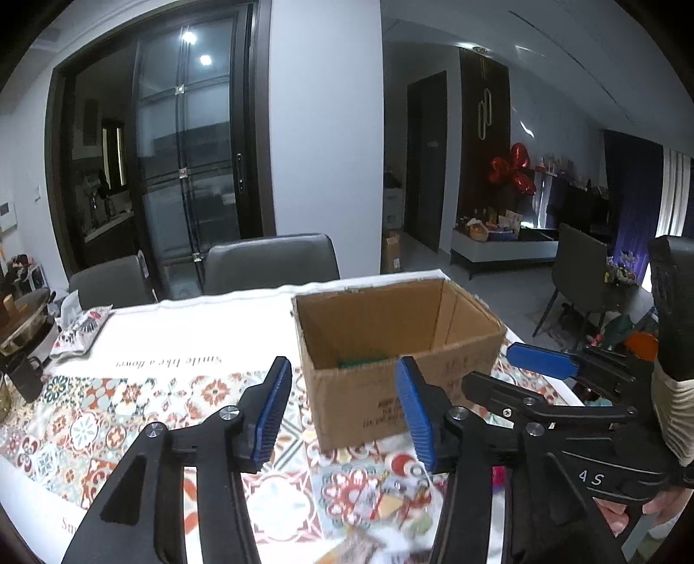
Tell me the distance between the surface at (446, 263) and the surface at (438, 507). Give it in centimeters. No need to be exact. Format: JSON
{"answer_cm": 267}
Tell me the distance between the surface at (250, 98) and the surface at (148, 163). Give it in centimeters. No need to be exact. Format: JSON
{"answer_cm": 67}
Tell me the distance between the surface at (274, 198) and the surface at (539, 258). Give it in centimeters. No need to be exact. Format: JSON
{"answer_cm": 285}
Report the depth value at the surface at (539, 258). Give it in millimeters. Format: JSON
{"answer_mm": 2431}
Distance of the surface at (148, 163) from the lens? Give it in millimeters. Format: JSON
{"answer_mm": 1069}
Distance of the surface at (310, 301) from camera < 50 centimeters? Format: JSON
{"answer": true}
